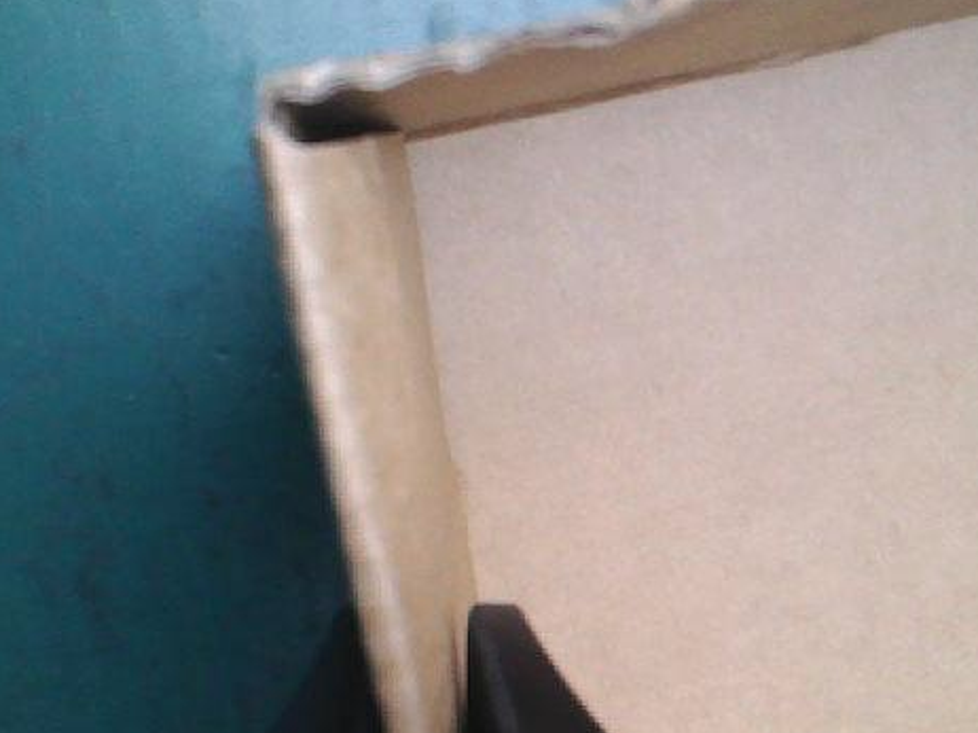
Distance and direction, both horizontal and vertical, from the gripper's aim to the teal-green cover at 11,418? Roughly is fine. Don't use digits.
Left: seventy-one millimetres; up: seven millimetres.

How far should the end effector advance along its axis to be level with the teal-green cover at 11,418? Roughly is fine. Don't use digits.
Sixty-seven millimetres.

